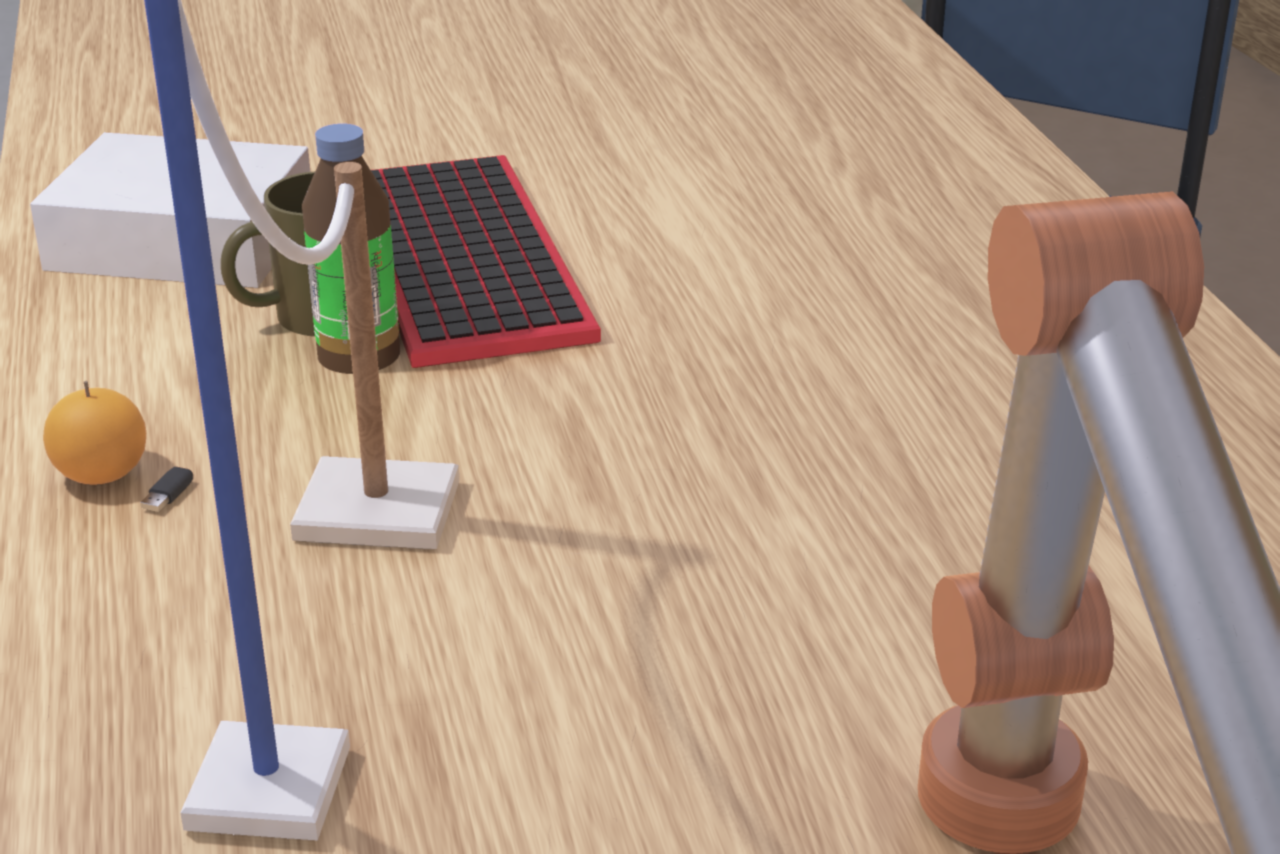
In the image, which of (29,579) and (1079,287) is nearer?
(1079,287)

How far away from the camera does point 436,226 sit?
4.616ft

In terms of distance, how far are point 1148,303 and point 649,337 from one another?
0.622 m

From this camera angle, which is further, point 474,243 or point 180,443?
point 474,243

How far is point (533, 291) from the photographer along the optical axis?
131.9 cm

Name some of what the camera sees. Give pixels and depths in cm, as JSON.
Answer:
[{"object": "bottle", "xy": [330, 270], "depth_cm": 121.6}, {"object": "plug", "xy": [167, 488], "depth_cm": 112.1}]

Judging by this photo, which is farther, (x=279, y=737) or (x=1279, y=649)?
(x=279, y=737)

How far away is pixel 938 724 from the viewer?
90.2 centimetres

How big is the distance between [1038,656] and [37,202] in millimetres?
844

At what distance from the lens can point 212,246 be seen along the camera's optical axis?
1.347 m

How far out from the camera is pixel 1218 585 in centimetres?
64.7

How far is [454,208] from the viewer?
143.4 cm

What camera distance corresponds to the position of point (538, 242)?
1.384 m

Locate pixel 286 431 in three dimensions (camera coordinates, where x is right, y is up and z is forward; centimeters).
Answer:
(-22.3, -0.3, 119.4)

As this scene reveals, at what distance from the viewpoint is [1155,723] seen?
95.6cm

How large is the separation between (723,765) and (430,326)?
1.495ft

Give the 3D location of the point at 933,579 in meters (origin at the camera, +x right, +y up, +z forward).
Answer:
(0.164, -0.085, 1.060)
